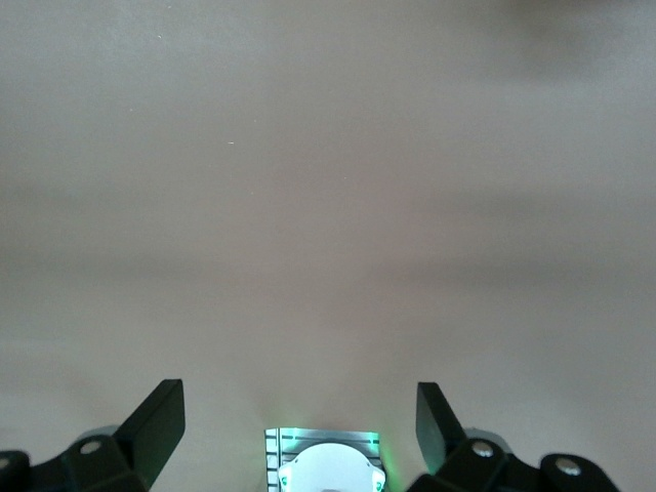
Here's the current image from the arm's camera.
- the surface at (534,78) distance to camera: 0.474 meters
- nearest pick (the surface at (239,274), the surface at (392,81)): The surface at (392,81)
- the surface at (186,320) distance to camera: 0.611 meters
